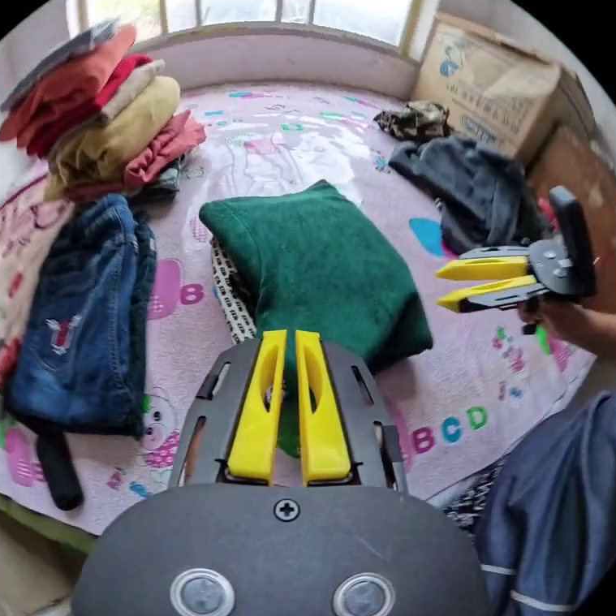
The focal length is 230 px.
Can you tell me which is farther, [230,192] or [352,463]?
[230,192]

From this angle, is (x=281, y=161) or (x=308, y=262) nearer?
(x=308, y=262)

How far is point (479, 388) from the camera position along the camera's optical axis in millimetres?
335

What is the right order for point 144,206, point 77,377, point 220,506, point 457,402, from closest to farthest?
1. point 220,506
2. point 77,377
3. point 457,402
4. point 144,206

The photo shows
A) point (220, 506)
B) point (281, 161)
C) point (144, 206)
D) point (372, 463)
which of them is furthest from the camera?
point (281, 161)

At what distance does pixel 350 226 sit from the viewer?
313mm

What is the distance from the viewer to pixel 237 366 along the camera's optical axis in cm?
9.2

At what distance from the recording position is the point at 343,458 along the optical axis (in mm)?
61

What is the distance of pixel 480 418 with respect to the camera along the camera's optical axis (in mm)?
309

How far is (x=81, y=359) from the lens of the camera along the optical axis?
201mm

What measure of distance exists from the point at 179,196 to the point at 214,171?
0.123 metres

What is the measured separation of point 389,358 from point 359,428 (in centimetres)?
26.6

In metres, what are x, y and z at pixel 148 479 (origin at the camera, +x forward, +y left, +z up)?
(0.207, 0.218, -0.234)

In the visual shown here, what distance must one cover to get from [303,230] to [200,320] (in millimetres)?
203

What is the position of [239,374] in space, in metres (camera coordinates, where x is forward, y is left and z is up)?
(0.088, 0.028, -0.027)

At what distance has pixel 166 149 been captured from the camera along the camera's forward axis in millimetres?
395

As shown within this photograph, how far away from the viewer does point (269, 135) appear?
0.649m

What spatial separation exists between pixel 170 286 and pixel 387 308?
338mm

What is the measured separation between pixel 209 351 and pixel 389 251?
29.0 cm

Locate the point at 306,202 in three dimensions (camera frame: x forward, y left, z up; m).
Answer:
(0.327, 0.000, 0.158)

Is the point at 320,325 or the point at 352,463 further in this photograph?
the point at 320,325

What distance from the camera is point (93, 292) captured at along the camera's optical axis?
0.236m

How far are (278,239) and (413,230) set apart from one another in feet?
1.219
